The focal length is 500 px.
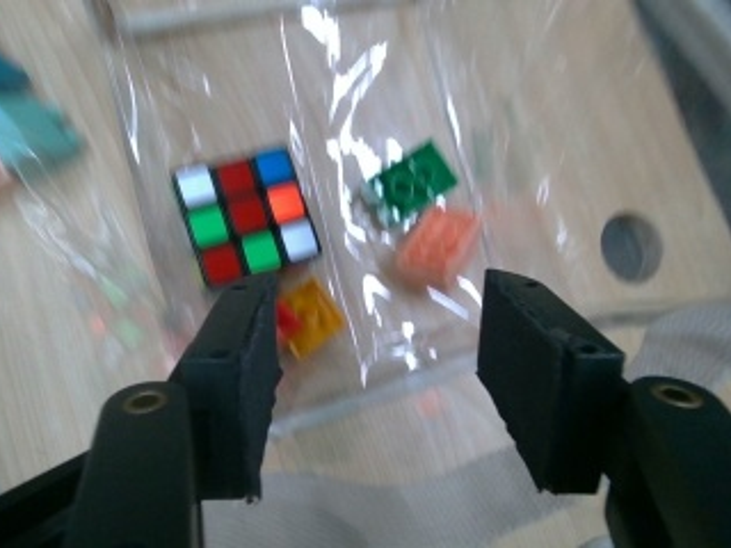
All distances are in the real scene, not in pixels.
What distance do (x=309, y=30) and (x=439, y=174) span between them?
0.403 feet

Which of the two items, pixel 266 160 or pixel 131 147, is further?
pixel 131 147

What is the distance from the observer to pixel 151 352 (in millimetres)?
258

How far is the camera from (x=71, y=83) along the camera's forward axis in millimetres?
266

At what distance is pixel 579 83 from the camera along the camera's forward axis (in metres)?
0.36

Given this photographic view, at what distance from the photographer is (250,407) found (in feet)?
0.25

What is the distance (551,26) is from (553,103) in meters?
0.06

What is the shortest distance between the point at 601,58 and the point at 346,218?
23.0 centimetres

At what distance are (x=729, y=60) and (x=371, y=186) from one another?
0.19m

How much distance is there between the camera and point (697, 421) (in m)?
0.06

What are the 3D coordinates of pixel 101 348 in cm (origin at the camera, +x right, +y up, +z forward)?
(-13.8, -3.9, 25.2)

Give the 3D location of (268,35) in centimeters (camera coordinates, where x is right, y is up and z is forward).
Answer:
(-6.0, 14.6, 30.0)

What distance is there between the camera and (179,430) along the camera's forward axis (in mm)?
60

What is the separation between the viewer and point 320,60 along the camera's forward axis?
30.7cm

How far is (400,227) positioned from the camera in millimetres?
305

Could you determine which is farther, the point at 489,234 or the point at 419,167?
the point at 489,234

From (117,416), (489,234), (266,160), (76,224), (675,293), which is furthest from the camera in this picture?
(675,293)

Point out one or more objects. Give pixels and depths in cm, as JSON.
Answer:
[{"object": "salmon brick", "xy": [437, 243], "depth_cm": 29.3}]
